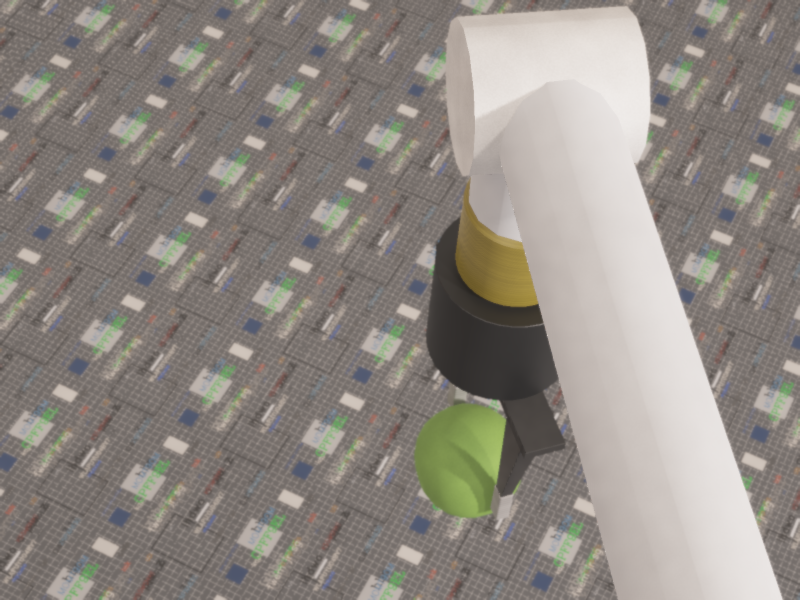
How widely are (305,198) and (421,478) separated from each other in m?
1.335

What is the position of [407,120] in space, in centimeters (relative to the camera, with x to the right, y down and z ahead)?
(1.0, -24.5, 236.0)

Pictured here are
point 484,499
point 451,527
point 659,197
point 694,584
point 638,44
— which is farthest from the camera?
point 659,197

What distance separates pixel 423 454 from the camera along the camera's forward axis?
37.50 inches

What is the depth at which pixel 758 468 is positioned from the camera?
6.741ft

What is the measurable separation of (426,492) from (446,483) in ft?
0.074

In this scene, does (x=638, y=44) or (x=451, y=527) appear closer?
(x=638, y=44)

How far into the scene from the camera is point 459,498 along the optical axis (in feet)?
3.097

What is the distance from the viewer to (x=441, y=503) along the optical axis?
0.953 m

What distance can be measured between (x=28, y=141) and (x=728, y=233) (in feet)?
3.061

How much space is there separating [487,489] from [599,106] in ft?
1.018

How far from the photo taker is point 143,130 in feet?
7.620

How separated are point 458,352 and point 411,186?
146.6cm

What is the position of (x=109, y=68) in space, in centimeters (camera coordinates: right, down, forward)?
(-40.1, -31.9, 238.8)

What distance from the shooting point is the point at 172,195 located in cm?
225.7

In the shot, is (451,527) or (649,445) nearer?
(649,445)

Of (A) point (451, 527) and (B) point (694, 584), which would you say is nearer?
(B) point (694, 584)

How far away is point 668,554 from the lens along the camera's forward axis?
55.1 cm

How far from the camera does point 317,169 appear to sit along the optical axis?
229.8cm

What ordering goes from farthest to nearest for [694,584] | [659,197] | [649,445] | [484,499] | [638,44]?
[659,197] > [484,499] > [638,44] > [649,445] > [694,584]

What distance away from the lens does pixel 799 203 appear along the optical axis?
2.309m

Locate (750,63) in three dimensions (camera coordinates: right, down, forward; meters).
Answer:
(0.499, -0.336, 2.463)

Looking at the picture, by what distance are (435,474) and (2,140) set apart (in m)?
1.492
